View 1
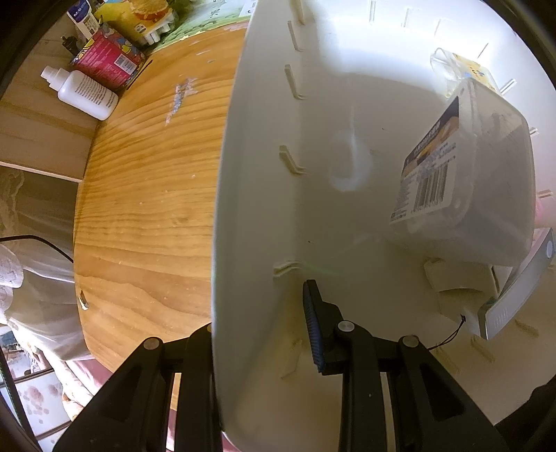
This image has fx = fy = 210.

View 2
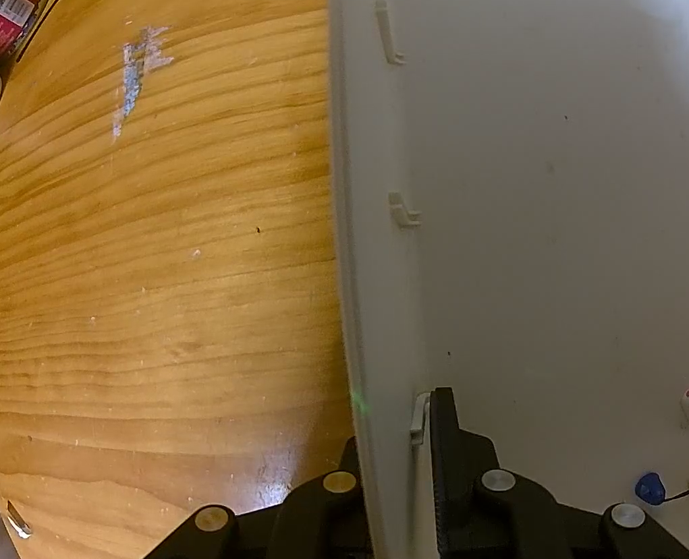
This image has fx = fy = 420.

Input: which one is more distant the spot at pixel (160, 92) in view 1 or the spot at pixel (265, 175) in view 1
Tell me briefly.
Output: I think the spot at pixel (160, 92) in view 1.
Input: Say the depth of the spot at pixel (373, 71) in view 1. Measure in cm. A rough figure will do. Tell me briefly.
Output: I'd say 12 cm.
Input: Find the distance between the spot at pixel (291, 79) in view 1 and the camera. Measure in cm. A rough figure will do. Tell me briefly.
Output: I'd say 11 cm.
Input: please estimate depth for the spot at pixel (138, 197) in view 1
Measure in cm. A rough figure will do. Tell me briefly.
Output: Around 16 cm.
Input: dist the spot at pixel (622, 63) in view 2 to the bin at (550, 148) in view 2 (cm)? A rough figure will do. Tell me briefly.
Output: Around 5 cm.
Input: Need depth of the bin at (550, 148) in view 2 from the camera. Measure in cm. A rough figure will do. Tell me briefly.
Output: 13 cm.
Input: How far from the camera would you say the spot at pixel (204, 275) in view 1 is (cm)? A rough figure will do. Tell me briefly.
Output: Approximately 15 cm.
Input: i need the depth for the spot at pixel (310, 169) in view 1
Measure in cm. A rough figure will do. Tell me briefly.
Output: 13 cm or so.
